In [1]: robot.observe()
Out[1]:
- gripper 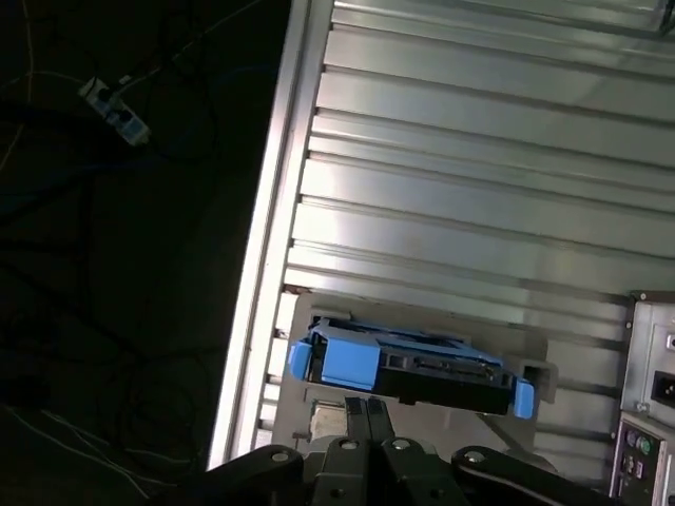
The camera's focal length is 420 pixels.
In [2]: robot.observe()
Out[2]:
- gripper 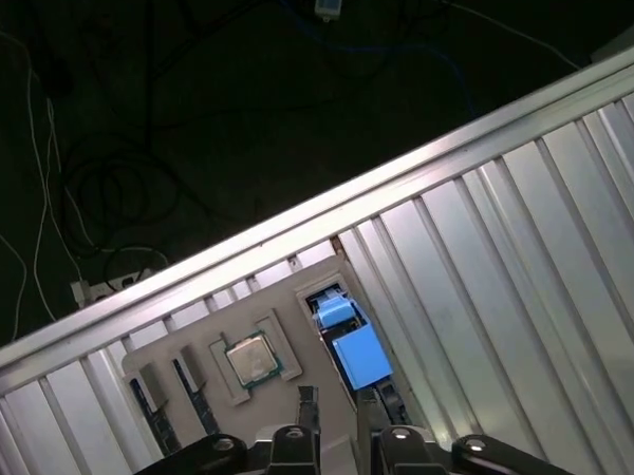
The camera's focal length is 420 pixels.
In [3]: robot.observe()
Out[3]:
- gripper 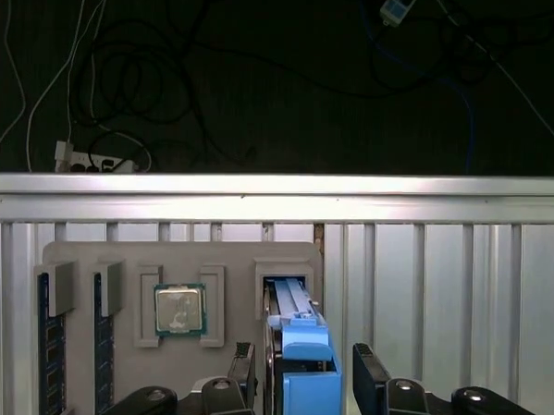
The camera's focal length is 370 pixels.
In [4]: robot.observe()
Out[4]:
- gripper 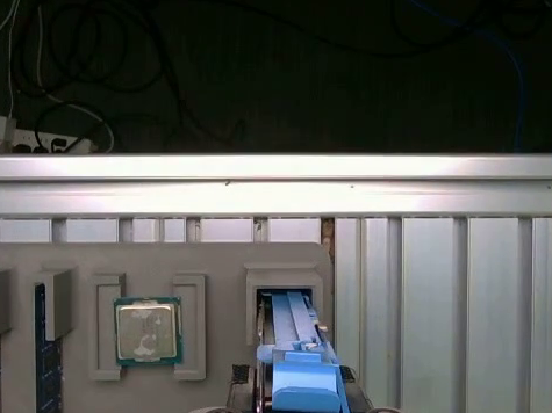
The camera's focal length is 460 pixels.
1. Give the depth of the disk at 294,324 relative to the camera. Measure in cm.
18.5
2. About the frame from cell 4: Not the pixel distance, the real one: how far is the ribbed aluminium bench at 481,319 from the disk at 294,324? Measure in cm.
15.0
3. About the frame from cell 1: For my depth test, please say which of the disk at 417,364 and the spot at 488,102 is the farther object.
spot at 488,102
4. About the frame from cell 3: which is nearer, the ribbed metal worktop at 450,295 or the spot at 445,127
ribbed metal worktop at 450,295
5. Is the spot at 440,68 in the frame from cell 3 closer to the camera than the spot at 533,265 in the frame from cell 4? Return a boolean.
false
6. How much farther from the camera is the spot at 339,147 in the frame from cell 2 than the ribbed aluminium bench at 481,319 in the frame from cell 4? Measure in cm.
92.3
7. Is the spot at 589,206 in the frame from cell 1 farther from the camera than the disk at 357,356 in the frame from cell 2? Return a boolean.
true
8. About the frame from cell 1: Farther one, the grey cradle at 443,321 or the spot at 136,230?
spot at 136,230
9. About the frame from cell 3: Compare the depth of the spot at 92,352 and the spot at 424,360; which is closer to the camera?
spot at 92,352
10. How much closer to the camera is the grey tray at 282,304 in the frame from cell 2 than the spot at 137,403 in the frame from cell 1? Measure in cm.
83.9
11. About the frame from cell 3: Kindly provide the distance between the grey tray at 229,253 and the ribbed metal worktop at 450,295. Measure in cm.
17.8
